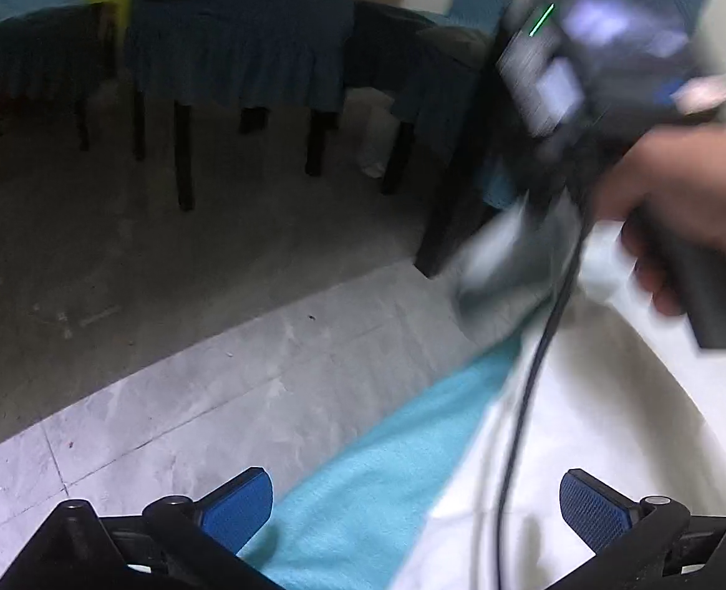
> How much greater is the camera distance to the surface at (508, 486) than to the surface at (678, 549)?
0.131 m.
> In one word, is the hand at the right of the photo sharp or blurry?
Blurry
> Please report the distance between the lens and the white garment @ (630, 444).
0.227 m.
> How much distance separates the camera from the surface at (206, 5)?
0.675 m.
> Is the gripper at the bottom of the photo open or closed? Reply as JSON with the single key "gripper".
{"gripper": "open"}
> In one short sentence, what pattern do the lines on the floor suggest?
The thin straight lines suggest large rectangular tiles.
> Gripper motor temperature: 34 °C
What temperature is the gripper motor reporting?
34 °C
